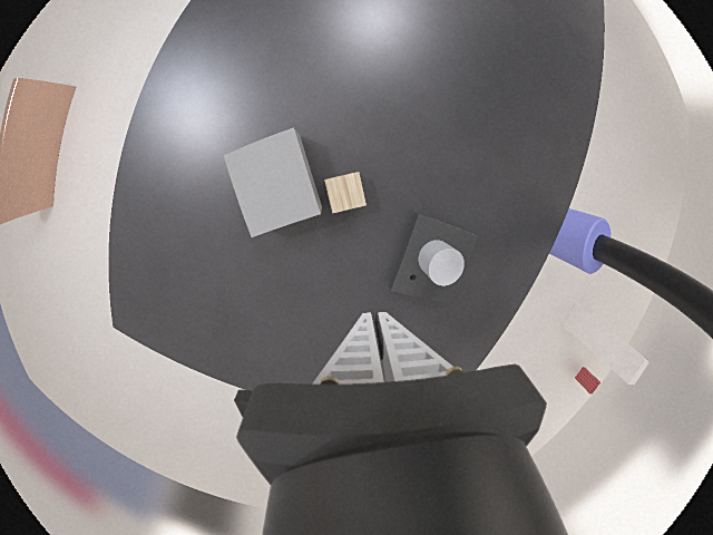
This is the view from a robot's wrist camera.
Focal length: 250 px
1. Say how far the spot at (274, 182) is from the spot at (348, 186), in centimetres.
5.8
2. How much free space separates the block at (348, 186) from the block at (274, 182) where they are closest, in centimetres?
0.9
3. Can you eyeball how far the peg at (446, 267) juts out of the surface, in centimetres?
2.8
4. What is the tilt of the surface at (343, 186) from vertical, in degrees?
90
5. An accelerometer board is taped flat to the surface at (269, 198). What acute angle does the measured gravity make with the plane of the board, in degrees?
90
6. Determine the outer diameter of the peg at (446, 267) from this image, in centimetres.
3.5
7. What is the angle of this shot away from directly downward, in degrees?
22
